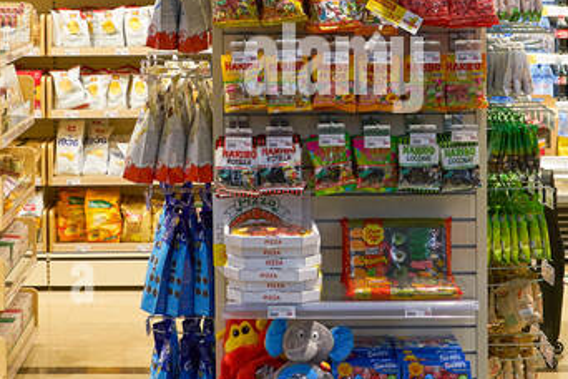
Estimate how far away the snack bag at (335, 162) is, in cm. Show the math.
Opposite edges: (329, 121), (334, 193)
Actual span ≈ 22.1 cm
Span in pixels = sqrt((334 - 329)^2 + (193 - 121)^2) = 72 px
Focal length ≈ 1760 px
Distance = focal length * actual span / span in pixels = 1760 * 22.1 / 72 = 540.2 cm
